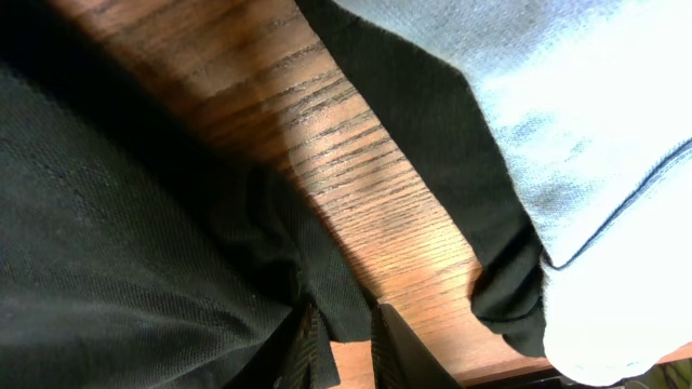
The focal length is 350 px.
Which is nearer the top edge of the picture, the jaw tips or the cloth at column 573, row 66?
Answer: The cloth at column 573, row 66 is nearer the top of the picture than the jaw tips.
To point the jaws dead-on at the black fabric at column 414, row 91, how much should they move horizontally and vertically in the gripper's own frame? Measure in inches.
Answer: You'd move 0.6 inches to the right and 2.3 inches up.
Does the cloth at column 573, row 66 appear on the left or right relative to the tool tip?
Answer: For the cloth at column 573, row 66, it's right.
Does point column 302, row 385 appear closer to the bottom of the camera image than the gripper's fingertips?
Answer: Yes.
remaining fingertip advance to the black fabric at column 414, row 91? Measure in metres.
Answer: 0.007 metres ahead.
